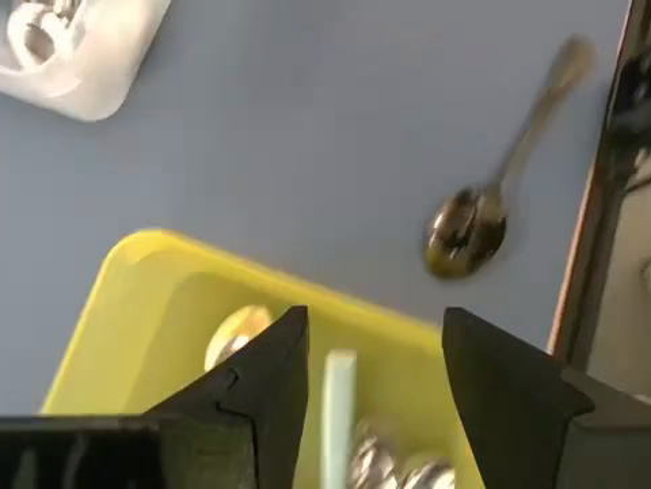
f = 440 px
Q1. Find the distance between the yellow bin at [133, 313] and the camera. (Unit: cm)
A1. About 21 centimeters.

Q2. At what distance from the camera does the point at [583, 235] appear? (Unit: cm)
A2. About 24 centimeters.

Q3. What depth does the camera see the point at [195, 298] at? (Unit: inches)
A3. About 9 inches.

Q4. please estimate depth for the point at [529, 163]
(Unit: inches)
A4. About 10 inches.

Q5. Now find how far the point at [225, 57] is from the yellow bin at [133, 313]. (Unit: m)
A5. About 0.16 meters.

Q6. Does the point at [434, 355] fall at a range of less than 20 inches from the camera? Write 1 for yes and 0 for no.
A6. 1

